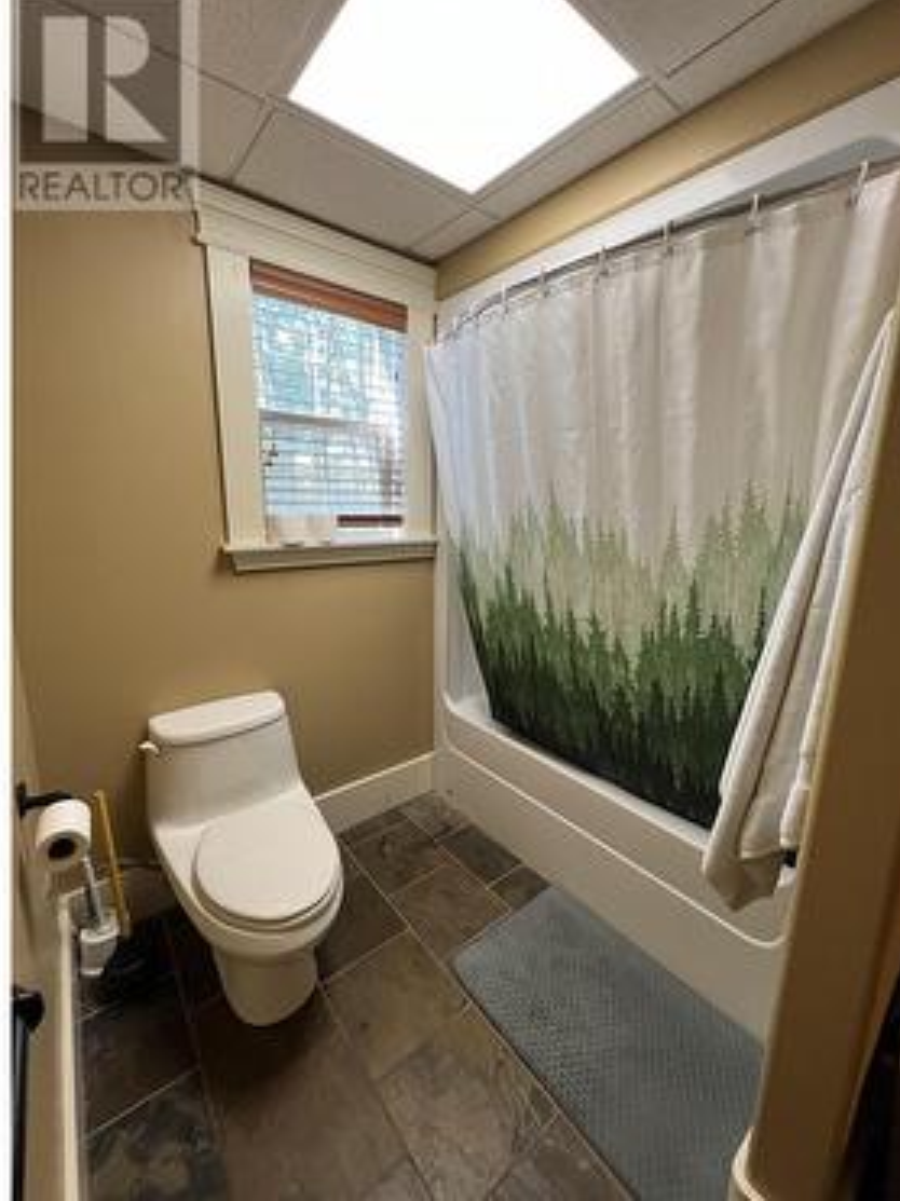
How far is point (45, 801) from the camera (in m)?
1.080
